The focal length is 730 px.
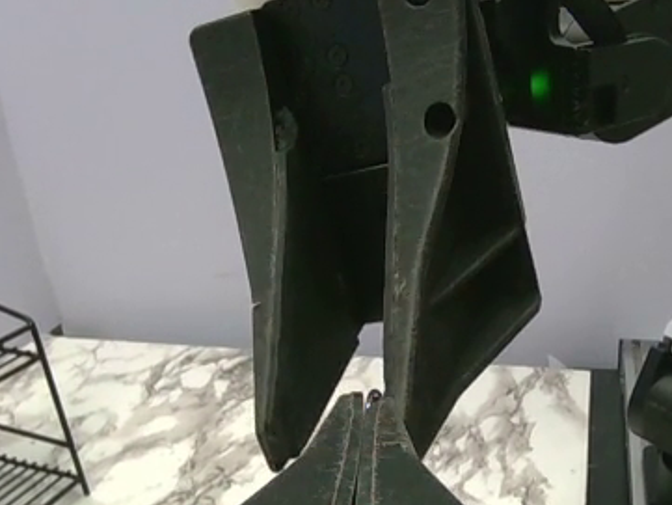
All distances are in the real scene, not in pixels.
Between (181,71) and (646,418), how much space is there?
2.042ft

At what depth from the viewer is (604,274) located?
77.4 cm

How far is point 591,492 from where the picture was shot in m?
0.57

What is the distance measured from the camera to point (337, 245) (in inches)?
8.68

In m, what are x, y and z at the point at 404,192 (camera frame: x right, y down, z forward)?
(0.017, -0.014, 0.175)

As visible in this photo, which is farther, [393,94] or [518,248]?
[518,248]

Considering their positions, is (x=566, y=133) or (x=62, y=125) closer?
(x=566, y=133)

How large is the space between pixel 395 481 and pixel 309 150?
132 mm

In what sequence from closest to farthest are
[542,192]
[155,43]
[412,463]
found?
[412,463]
[542,192]
[155,43]

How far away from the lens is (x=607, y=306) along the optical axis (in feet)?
2.57

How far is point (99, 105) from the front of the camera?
90.1 cm

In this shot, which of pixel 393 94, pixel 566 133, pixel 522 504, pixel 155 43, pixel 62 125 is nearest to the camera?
pixel 393 94

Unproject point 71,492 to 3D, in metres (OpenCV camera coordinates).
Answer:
(-0.235, 0.214, 0.650)

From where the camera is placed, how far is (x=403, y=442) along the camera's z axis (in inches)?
4.47

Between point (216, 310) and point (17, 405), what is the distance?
254 millimetres

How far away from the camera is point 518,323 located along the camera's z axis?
203 millimetres

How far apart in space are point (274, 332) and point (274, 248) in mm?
23

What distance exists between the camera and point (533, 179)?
2.504ft

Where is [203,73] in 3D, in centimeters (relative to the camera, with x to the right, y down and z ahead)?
(-3.5, -4.8, 20.6)

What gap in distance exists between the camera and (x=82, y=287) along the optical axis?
3.309 feet

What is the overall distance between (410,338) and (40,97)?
870 millimetres

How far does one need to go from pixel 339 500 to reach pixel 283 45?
0.15 metres

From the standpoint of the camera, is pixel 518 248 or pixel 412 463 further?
pixel 518 248
